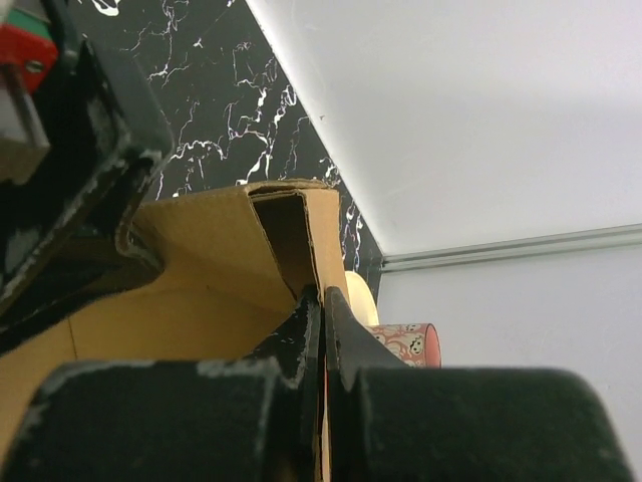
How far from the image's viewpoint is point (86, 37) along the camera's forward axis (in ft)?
0.90

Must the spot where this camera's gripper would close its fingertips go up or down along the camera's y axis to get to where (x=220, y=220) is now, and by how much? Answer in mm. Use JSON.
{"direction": "up", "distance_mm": 28}

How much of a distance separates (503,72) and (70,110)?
560mm

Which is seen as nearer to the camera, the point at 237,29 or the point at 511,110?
the point at 237,29

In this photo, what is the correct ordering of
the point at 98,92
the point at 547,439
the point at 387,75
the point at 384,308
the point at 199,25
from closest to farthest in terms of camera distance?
the point at 547,439 < the point at 98,92 < the point at 199,25 < the point at 387,75 < the point at 384,308

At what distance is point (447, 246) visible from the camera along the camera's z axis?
0.79m

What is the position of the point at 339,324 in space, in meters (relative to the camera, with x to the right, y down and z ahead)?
(0.004, 0.021, 0.104)

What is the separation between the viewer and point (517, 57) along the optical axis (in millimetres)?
491

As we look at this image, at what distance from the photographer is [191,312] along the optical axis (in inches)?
7.10

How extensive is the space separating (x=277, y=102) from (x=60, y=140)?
462 mm

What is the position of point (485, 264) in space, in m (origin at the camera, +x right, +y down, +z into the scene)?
(0.309, 0.037, 0.756)

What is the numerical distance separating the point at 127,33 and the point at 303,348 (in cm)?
32.5

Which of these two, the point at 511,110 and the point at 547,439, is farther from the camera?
the point at 511,110

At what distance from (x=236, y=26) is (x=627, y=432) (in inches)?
27.66

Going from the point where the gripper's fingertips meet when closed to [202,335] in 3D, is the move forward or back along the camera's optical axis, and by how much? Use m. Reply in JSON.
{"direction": "forward", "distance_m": 0.031}

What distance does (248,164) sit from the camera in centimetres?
42.4

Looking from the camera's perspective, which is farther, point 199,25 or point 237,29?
point 237,29

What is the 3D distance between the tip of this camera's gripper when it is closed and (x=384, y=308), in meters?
0.66

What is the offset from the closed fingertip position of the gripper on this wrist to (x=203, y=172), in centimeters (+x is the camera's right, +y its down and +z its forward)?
(-11.0, -8.7, 21.2)

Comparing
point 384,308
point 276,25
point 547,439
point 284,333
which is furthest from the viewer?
point 384,308

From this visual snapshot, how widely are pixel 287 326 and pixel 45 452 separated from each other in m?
0.07

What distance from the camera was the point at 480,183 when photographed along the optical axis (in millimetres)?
653

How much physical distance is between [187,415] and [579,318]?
73.2cm

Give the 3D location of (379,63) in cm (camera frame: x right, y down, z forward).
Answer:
(7.4, -24.5, 52.9)

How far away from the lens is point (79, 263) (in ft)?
0.38

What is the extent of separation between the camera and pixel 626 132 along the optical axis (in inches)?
21.23

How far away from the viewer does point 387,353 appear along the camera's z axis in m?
0.09
